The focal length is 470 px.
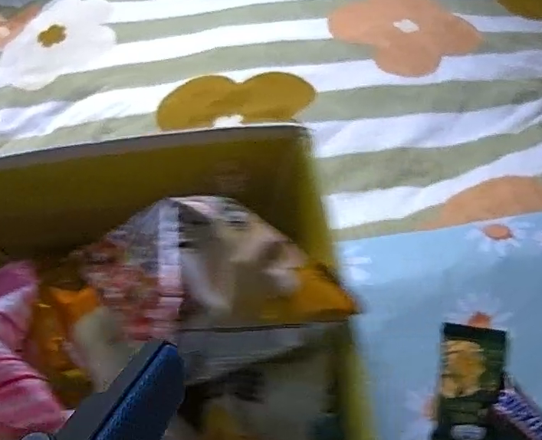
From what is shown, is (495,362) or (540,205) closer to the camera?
(495,362)

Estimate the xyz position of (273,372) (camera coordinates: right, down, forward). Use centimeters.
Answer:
(-0.1, 7.5, 22.9)

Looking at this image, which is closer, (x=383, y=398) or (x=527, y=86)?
(x=383, y=398)

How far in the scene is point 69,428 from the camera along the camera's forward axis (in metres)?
0.081

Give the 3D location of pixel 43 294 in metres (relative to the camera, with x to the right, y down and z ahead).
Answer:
(-0.155, 0.049, 0.288)

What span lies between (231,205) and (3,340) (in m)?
0.165

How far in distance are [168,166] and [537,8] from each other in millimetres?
969

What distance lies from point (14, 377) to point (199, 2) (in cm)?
87.2

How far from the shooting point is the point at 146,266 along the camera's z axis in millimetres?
200

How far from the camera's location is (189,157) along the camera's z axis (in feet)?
0.928

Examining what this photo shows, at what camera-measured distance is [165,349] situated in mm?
111

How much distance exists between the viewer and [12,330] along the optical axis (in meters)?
0.255

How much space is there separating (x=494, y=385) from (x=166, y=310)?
0.751 ft

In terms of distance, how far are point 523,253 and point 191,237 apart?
290mm

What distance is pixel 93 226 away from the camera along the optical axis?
1.088ft

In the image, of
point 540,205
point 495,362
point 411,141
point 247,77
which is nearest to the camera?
point 495,362

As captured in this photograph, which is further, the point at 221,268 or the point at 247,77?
the point at 247,77

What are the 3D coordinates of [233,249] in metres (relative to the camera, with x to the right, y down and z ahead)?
(-0.016, 0.013, 0.204)

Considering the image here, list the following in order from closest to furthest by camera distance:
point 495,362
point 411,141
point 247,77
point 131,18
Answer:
point 495,362, point 411,141, point 247,77, point 131,18

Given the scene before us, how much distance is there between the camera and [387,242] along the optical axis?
390 millimetres

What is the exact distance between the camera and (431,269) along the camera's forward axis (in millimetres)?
358

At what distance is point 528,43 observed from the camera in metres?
0.799
